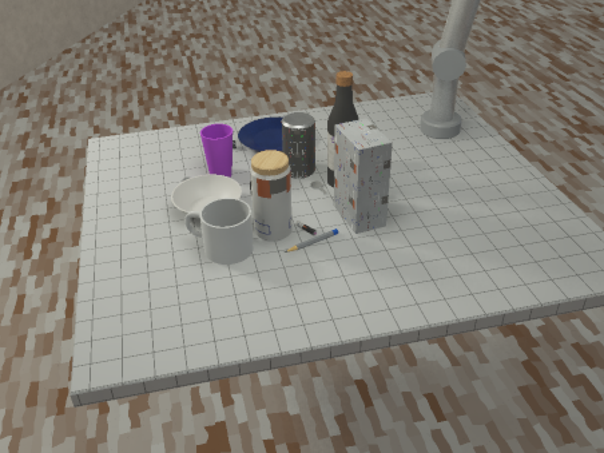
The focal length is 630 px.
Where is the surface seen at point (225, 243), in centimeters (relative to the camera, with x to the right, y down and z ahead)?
(-12.8, 2.9, 104.4)

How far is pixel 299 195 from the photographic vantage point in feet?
4.047

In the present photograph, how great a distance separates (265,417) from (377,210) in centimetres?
93.0

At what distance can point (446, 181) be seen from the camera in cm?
126.7

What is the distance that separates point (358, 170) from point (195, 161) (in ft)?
1.448

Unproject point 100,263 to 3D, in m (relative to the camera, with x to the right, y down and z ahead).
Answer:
(-0.349, 0.065, 1.076)

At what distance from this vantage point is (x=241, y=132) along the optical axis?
1411mm

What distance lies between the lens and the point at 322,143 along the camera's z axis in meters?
1.396

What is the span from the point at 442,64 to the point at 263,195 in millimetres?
517

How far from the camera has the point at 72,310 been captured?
2.158 meters

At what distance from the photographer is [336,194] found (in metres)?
1.176

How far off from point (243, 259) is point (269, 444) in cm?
85.6

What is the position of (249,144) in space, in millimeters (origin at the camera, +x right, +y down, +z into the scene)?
(-116, -180, 1370)

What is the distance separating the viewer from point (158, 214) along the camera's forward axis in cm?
119.0

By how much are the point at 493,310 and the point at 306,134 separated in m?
0.481

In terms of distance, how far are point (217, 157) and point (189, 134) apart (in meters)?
0.236

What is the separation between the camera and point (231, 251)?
3.463 ft

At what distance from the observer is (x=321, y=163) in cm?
132.8
